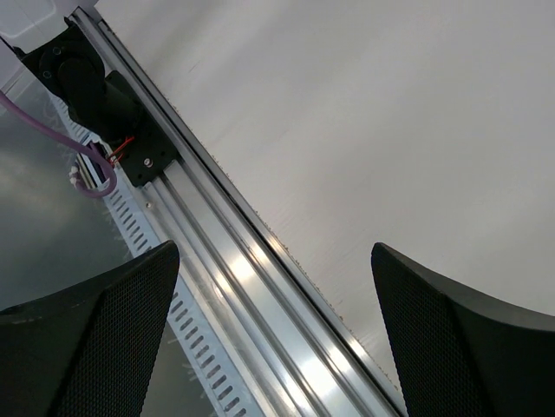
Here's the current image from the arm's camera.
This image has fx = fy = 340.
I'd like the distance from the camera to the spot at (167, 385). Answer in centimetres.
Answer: about 33.2 centimeters
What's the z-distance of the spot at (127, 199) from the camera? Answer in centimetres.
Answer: about 41.9 centimeters
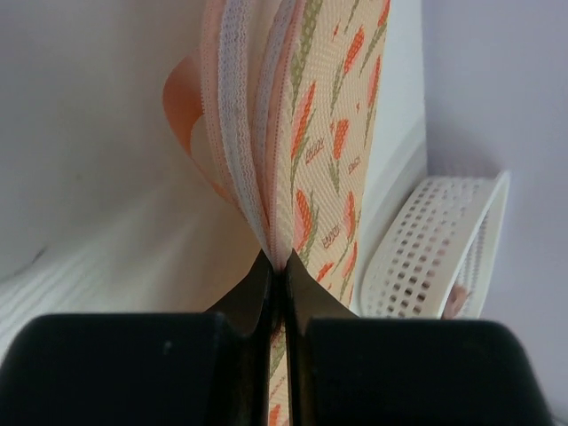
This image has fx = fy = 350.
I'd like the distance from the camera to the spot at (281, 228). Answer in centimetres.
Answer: about 12.1 centimeters
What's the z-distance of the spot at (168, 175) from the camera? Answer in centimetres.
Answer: about 15.9 centimeters
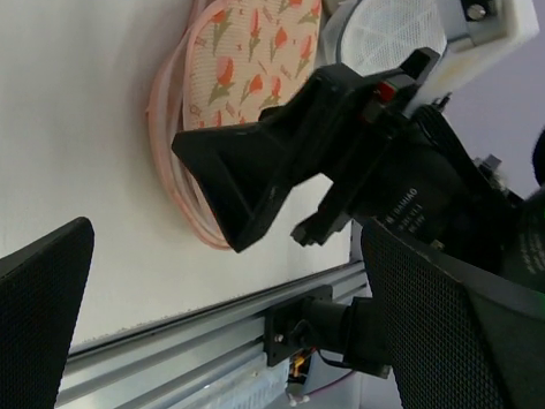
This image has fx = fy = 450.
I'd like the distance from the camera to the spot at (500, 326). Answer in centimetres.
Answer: about 8.1 centimeters
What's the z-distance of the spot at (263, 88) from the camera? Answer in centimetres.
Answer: about 41.6 centimeters
